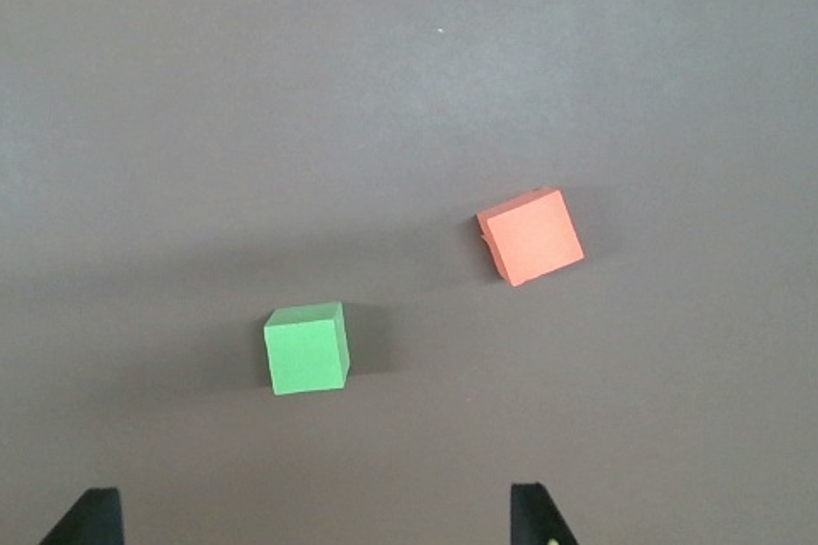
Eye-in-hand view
[request] offset fingertips→the orange block at 530,235, gripper frame, all three axes
A: 147 mm to the left, 33 mm up, 358 mm forward
B: 147 mm to the left, 33 mm down, 358 mm forward
C: 147 mm to the right, 33 mm down, 358 mm forward
D: 147 mm to the right, 33 mm up, 358 mm forward
[reply] D
[request] Estimate the left/right move needed to align the gripper with the green cube at 307,349.
A: 30 mm to the right
B: 30 mm to the left
[reply] B
[request] What's the forward offset of the green cube at 307,349 from the fingertips along the tool axis?
A: 213 mm
B: 375 mm
[reply] B
